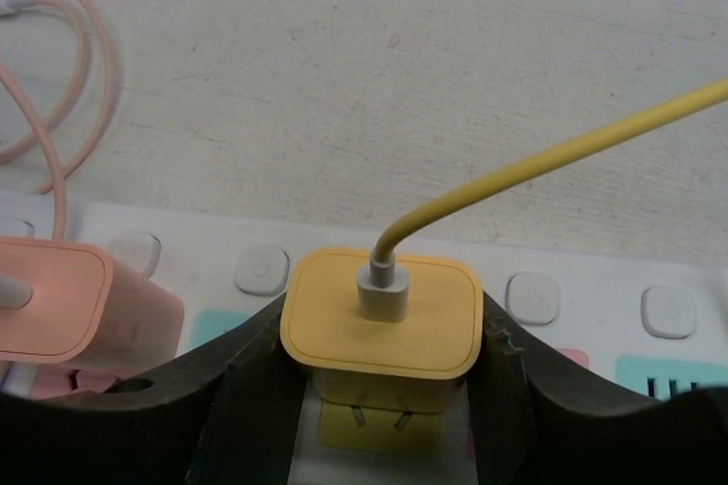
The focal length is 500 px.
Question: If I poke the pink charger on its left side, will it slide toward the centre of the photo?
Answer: yes

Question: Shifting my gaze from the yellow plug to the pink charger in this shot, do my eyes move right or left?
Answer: left

